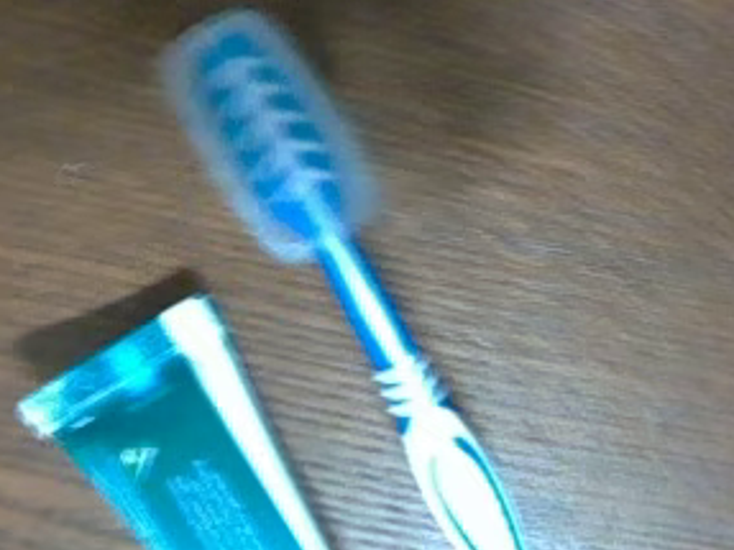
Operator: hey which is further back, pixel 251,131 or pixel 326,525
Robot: pixel 326,525
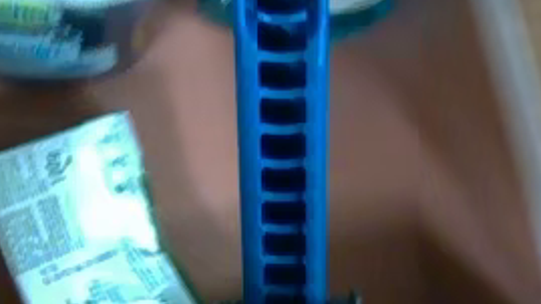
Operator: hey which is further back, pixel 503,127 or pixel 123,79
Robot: pixel 123,79
